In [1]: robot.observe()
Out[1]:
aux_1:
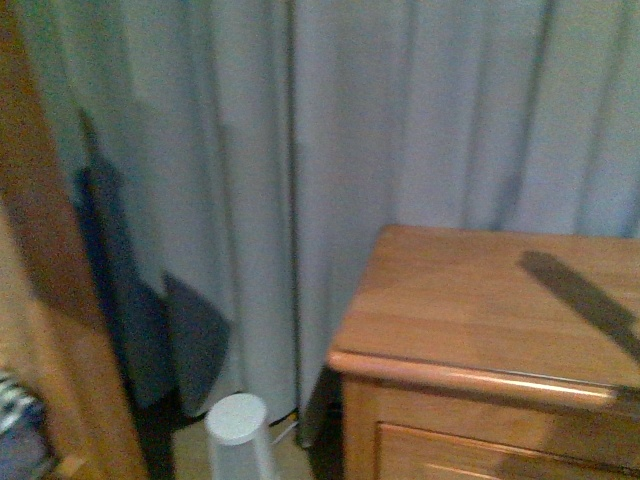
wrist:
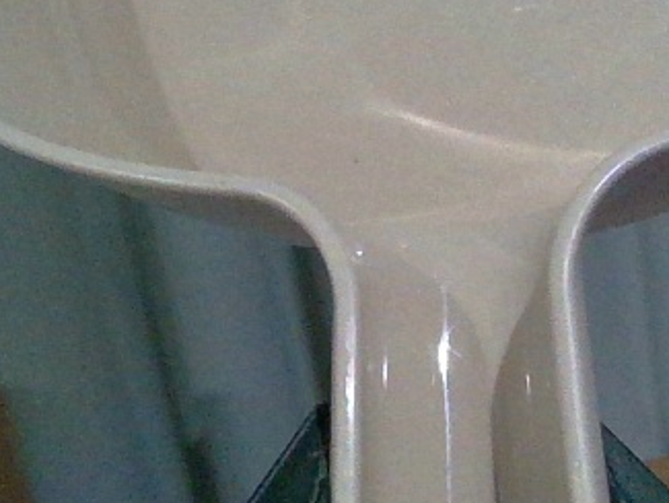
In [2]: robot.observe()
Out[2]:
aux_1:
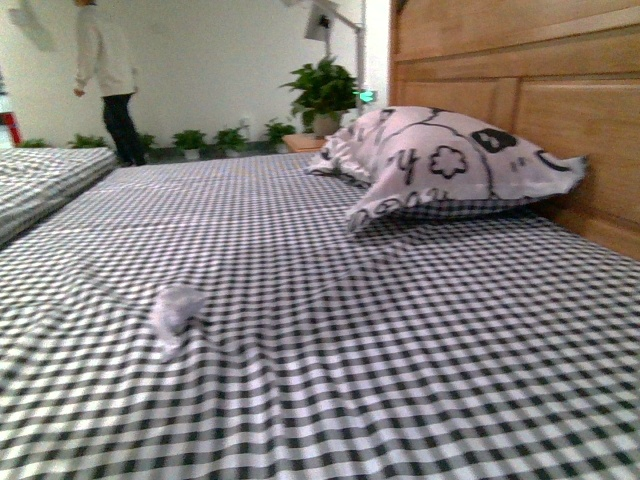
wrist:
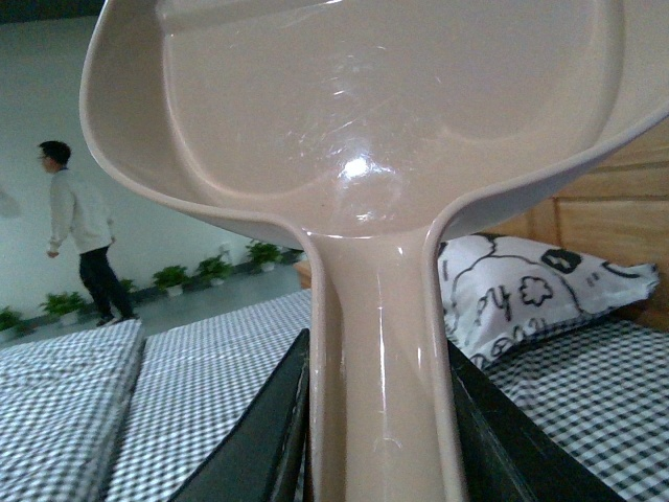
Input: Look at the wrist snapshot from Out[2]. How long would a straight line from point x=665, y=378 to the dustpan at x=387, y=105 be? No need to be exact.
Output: 67cm
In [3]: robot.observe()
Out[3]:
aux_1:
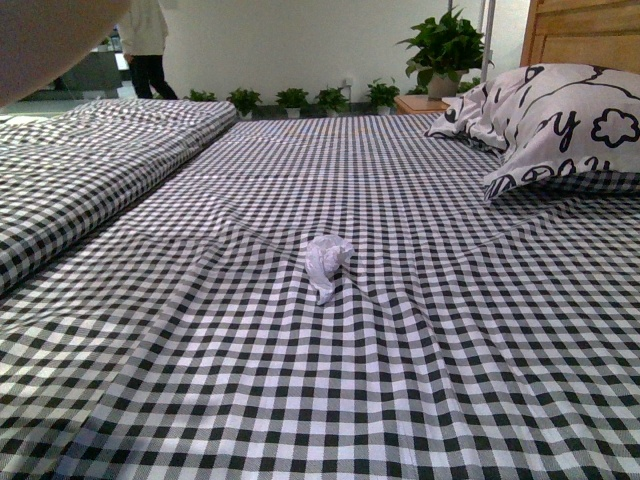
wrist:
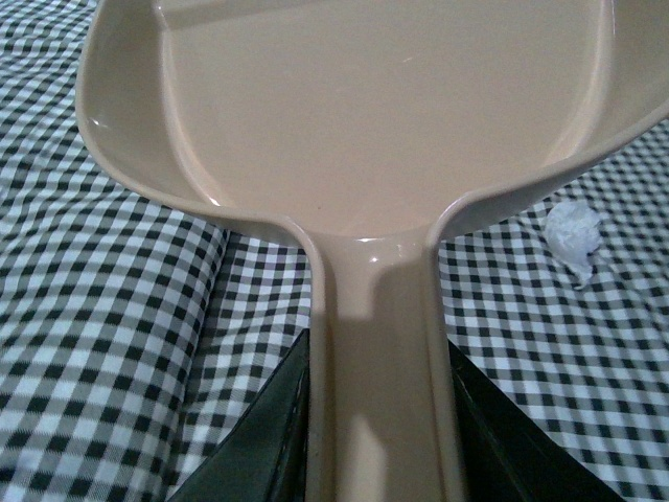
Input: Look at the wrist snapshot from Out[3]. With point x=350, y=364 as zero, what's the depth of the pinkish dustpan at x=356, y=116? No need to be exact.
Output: 9cm
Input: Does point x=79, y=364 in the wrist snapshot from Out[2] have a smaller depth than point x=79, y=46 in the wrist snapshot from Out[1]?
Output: nope
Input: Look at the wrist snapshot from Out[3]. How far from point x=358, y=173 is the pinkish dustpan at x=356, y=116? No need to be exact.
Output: 3cm
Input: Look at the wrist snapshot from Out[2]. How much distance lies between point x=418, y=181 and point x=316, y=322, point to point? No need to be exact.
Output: 9cm
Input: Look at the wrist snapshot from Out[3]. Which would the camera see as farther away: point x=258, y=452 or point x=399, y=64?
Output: point x=399, y=64
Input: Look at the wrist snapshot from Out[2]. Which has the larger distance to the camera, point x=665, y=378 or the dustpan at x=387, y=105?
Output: point x=665, y=378
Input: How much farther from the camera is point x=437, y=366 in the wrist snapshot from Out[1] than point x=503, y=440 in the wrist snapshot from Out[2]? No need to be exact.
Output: 3cm
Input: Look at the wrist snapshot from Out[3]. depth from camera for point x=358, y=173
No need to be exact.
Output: 16cm
